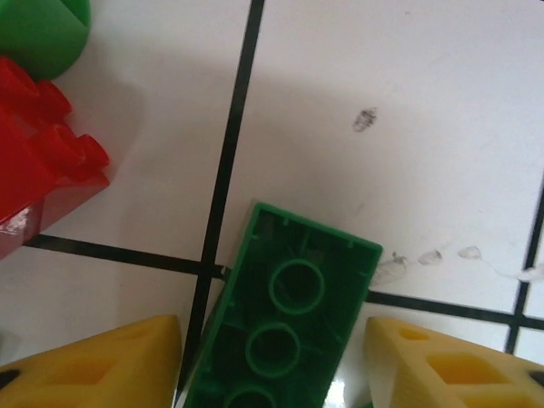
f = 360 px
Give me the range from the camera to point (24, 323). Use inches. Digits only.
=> 3.9
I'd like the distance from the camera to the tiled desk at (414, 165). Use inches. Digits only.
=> 4.2
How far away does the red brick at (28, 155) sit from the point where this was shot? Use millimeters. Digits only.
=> 66
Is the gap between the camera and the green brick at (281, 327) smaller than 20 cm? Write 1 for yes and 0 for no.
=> 1
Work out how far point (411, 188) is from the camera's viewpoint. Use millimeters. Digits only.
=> 108
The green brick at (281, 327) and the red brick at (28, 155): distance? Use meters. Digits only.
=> 0.064
